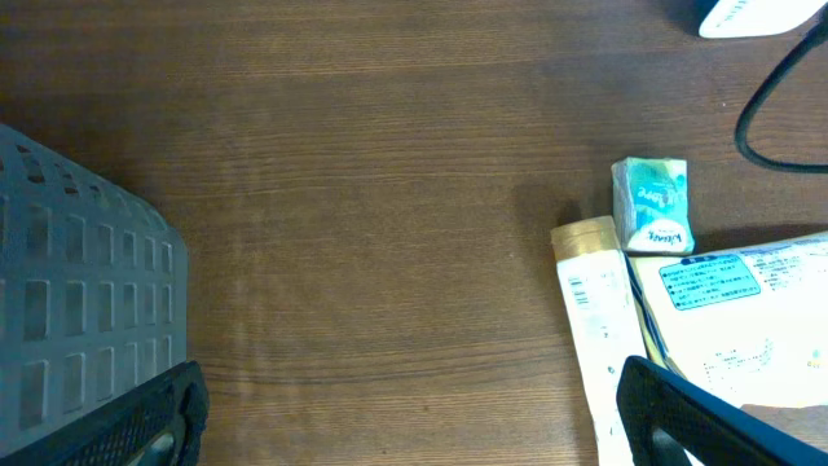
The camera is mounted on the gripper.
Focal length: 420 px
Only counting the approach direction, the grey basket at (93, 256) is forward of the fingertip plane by 5.1 in.
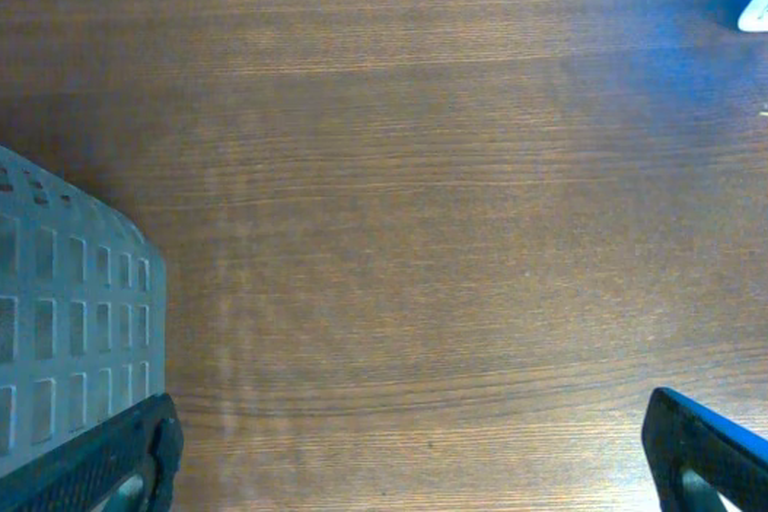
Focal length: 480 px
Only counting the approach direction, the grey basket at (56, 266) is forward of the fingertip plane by 4.9 in.
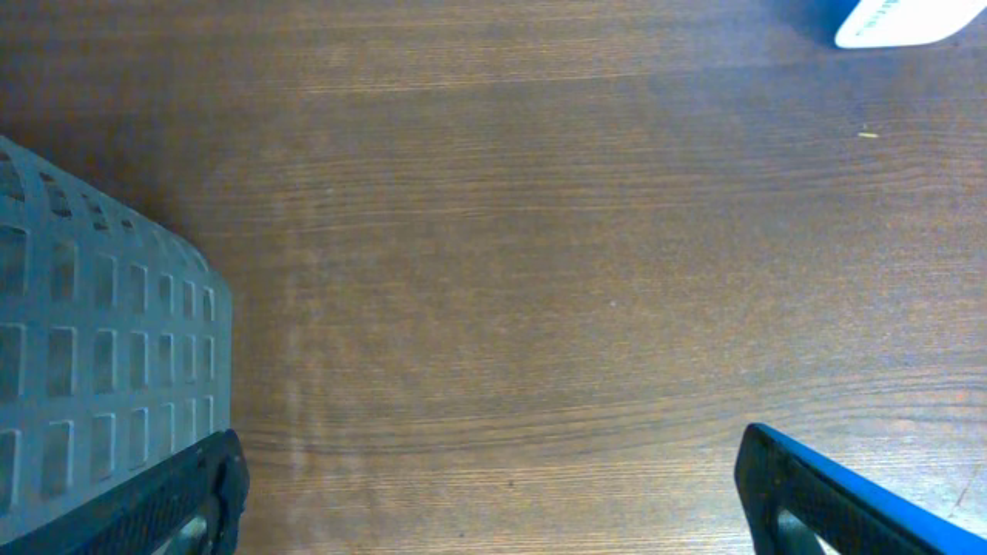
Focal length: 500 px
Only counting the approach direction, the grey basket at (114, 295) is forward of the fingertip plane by 4.9 in.
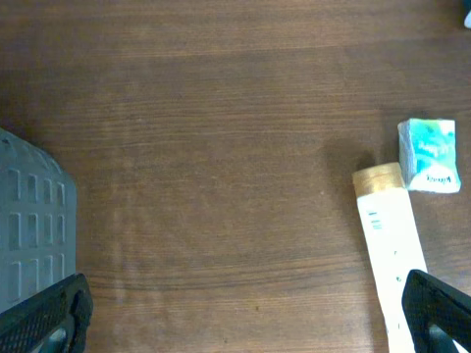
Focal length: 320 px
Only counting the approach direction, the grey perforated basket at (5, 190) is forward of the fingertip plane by 4.9 in.
